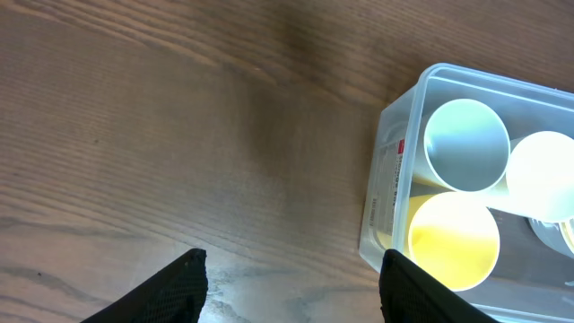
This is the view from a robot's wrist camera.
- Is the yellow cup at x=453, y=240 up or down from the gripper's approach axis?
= down
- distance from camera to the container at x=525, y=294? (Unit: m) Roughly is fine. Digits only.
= 0.32
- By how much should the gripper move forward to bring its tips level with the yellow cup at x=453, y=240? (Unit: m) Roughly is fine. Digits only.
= 0.12
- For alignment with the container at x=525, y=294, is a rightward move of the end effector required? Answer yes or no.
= yes
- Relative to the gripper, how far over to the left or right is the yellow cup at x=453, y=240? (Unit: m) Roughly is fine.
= right: 0.14
